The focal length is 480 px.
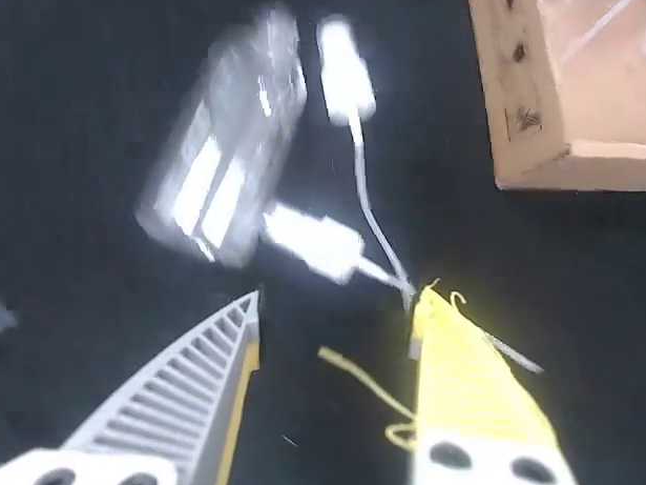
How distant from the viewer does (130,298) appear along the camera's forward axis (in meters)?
0.206

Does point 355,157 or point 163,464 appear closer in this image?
point 163,464

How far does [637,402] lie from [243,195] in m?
0.232

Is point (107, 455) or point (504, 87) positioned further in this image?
point (504, 87)

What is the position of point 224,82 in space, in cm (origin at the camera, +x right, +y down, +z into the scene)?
(-5.0, -8.1, 24.1)

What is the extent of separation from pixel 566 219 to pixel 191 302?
204 mm

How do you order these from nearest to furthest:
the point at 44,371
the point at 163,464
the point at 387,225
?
the point at 163,464
the point at 44,371
the point at 387,225

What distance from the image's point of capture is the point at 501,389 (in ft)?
0.312

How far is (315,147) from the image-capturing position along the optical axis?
243 millimetres

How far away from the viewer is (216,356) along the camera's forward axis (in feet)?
0.346

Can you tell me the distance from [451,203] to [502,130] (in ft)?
0.154

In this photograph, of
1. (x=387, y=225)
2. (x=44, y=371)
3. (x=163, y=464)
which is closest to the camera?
(x=163, y=464)

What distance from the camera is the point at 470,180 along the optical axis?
25.8cm

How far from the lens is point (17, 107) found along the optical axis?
0.215 metres

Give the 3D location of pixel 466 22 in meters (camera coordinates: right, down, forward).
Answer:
(0.085, -0.130, 0.284)

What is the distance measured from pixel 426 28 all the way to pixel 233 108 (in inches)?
4.91

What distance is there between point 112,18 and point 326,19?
0.364ft

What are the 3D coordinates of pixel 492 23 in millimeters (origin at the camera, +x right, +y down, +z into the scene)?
(94, -121, 267)

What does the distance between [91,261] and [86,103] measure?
7.6cm

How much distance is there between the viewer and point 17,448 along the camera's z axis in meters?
0.185

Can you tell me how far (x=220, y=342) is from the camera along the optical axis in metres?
0.110

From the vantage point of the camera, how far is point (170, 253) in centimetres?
21.5
